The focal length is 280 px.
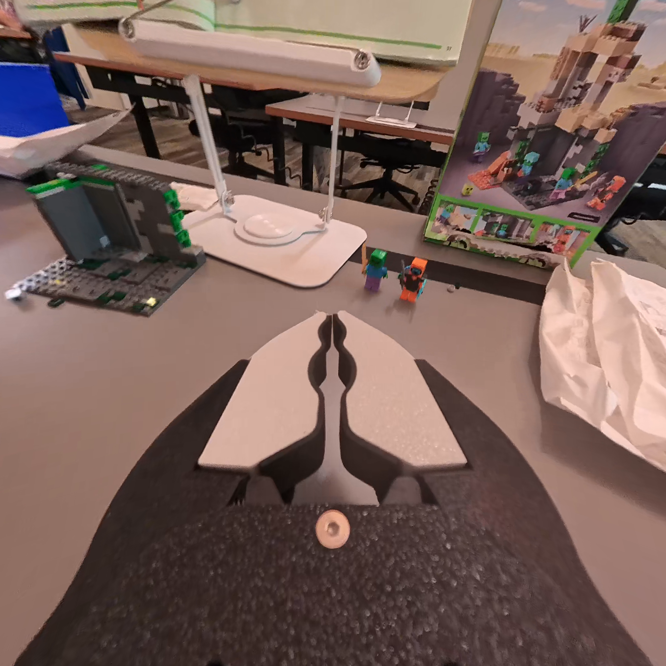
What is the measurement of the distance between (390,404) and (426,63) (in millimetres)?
278

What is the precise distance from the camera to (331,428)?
183 millimetres

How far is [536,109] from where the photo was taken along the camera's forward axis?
28.3 centimetres

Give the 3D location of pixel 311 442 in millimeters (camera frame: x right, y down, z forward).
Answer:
(-5, 27, 70)

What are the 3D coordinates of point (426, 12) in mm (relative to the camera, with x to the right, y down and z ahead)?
(70, -239, 209)

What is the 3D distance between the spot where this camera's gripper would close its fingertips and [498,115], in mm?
318

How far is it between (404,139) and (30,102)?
4.735 feet

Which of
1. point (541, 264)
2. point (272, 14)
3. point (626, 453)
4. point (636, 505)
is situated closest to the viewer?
point (636, 505)

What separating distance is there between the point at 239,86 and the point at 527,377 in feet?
5.84

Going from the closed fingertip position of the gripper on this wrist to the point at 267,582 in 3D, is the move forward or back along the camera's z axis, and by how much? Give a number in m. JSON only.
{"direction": "back", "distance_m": 0.101}

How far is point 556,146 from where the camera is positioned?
0.29m

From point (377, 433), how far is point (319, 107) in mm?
1888

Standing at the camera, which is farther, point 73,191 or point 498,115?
point 498,115

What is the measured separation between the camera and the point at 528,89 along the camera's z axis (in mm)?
276

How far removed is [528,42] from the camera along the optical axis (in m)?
0.26

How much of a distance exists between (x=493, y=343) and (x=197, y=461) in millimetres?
262

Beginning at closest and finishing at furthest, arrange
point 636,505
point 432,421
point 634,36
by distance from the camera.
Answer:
point 432,421, point 636,505, point 634,36

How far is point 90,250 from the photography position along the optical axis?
0.28 meters

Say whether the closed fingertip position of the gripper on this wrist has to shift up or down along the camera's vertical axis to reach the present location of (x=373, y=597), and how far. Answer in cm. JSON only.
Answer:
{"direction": "down", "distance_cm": 4.8}

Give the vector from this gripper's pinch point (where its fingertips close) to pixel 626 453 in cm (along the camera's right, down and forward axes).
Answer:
(19.8, 9.0, 4.5)

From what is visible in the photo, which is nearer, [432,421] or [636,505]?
[432,421]

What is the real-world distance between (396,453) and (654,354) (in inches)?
9.64

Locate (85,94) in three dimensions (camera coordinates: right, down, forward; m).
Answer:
(-2.550, -2.454, 2.875)

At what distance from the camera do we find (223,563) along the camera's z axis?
45mm

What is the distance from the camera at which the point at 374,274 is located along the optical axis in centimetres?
27.9

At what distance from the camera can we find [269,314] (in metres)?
0.26

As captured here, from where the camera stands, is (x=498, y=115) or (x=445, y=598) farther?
(x=498, y=115)
